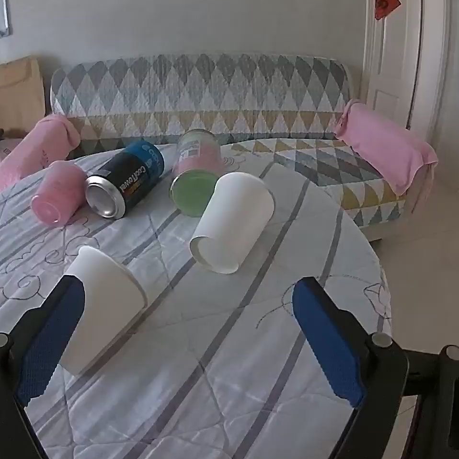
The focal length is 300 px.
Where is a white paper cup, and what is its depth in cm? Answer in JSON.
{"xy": [240, 207], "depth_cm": 27.5}
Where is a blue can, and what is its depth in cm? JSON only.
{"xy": [123, 181], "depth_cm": 34.4}
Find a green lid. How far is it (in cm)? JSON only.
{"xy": [192, 188], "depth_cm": 33.9}
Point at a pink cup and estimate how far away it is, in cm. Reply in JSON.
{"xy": [60, 196], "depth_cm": 33.1}
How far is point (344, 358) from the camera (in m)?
0.066
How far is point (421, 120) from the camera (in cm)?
182.7
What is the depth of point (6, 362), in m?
0.060
